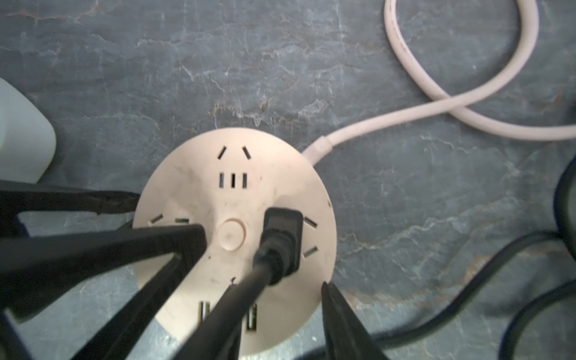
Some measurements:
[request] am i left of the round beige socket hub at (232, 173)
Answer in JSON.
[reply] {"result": false}
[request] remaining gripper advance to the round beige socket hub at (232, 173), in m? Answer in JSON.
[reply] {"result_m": 0.035}
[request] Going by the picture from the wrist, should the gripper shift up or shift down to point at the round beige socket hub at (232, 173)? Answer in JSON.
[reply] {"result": "up"}
